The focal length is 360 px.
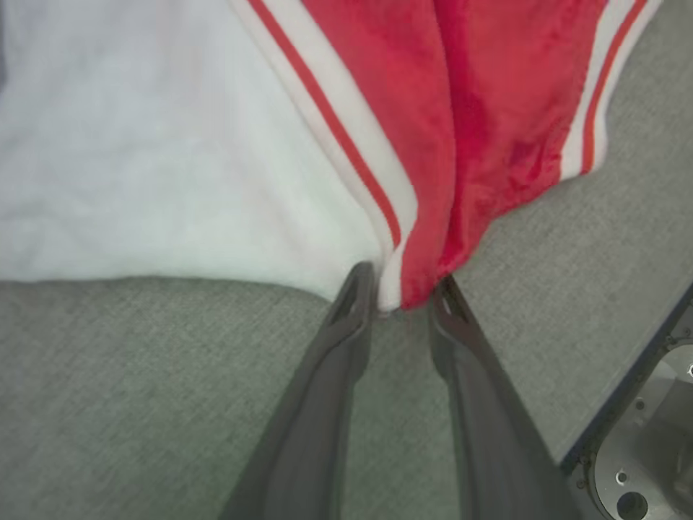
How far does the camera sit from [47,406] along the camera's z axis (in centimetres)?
9.9

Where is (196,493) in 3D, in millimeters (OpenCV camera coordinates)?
(-41, 64, 100)

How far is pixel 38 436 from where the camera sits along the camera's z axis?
99 millimetres

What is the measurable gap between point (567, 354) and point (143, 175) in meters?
0.14

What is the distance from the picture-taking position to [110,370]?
0.327 ft

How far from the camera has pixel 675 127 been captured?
106 millimetres

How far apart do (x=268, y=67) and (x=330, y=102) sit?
20mm

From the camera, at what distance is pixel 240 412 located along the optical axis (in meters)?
0.10

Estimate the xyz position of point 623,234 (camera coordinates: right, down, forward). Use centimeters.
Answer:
(9.4, -0.9, 10.9)

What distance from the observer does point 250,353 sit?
10.1 cm

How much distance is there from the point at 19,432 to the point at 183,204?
0.07 metres

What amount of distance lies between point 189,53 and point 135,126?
0.081 feet

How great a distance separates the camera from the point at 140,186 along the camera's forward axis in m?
0.10

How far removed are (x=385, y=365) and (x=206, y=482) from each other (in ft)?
0.19

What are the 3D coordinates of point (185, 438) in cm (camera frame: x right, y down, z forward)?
(-4.3, 4.8, 10.0)

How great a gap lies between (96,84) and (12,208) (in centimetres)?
3.9

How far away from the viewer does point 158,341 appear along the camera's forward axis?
0.10m

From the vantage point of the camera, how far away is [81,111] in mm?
98
